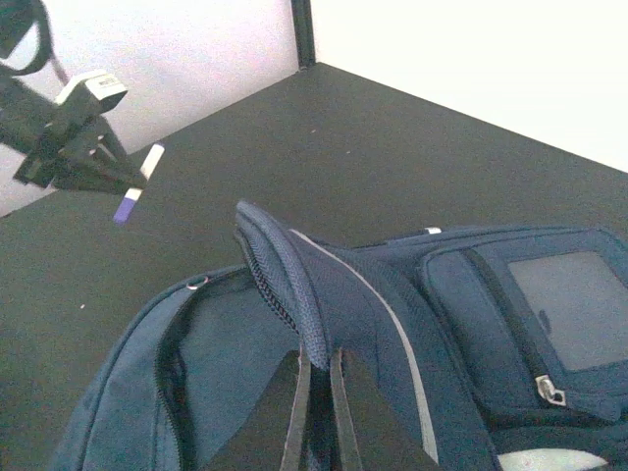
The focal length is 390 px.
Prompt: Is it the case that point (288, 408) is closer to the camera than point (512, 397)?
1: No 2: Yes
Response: 2

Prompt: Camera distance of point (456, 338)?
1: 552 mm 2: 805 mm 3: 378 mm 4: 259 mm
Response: 4

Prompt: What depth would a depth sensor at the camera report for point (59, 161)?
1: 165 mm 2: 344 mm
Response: 2

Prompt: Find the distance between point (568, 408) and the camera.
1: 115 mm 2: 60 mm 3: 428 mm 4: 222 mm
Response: 4

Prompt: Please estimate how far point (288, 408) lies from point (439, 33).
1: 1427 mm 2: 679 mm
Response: 2

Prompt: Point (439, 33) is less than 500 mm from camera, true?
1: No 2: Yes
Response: 1

